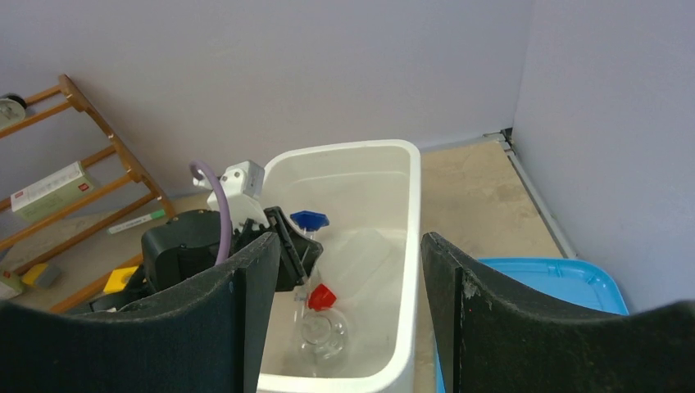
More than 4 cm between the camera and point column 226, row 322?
Yes.

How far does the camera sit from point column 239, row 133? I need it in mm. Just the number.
717

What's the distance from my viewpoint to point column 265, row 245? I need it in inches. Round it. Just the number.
5

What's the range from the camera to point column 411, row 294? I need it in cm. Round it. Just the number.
33

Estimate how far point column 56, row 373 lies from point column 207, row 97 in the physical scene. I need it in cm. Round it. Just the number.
69

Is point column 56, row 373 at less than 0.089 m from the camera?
Yes.

